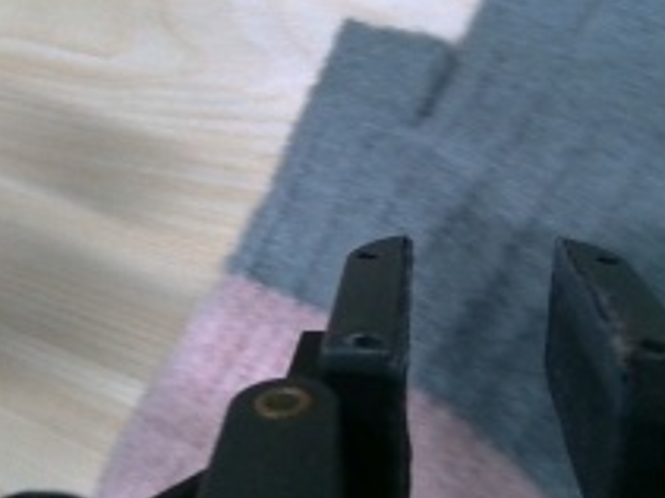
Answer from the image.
Estimate the distance from the camera to the wooden table at (61, 20). -> 22.2 cm
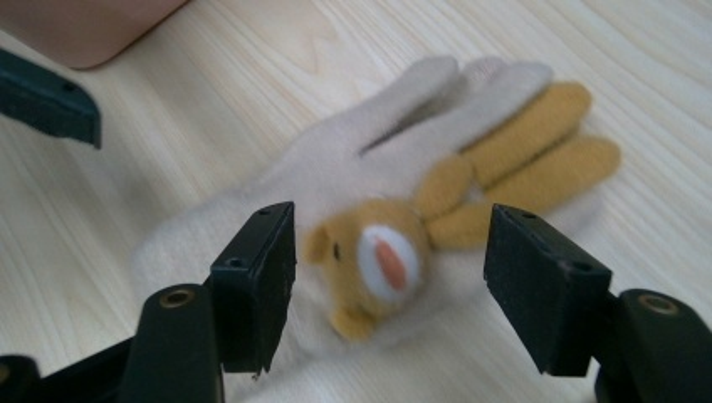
Estimate the distance from the camera to the cream knitted glove at (336, 168). -> 14.5 cm
